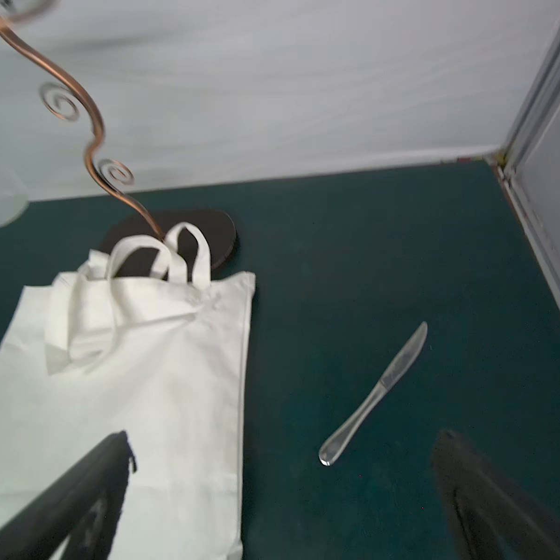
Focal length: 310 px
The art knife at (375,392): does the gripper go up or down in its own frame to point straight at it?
down
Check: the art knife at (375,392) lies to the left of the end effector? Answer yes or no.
no
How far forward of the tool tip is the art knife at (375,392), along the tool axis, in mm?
203mm
